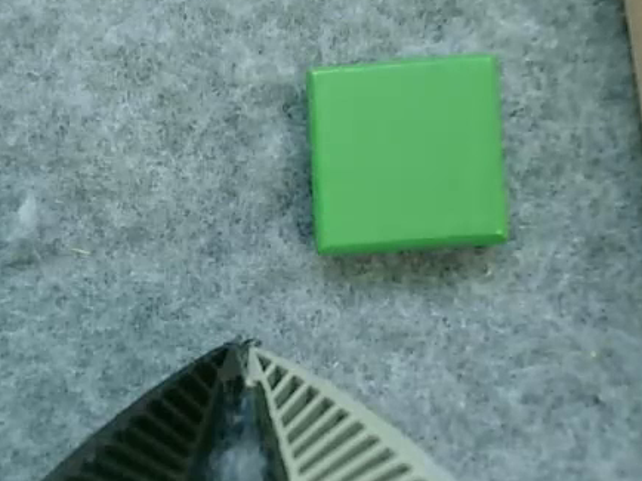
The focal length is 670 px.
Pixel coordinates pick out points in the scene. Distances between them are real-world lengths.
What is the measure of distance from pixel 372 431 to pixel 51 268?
7.6 centimetres

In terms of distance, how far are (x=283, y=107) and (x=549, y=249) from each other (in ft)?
0.192

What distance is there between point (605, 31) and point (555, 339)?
0.060 metres

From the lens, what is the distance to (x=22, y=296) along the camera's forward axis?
0.441ft

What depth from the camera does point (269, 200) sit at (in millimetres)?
134

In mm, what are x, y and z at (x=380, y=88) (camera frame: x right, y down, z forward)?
(11, -28, 125)

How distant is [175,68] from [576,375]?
0.323 ft

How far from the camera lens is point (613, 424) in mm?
126

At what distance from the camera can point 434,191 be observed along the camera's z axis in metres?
0.123

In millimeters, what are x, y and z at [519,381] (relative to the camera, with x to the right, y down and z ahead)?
(37, 27, 128)

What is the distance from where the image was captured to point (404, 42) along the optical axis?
135 millimetres

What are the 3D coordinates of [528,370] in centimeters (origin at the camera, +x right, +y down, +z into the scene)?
(3.9, 2.5, 12.8)

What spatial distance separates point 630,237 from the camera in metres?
0.129

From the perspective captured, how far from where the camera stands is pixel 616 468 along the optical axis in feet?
0.411

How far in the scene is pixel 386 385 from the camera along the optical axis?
12.9 centimetres

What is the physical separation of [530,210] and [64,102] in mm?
96

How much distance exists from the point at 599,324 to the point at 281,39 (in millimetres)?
83

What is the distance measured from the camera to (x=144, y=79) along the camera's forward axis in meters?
0.137
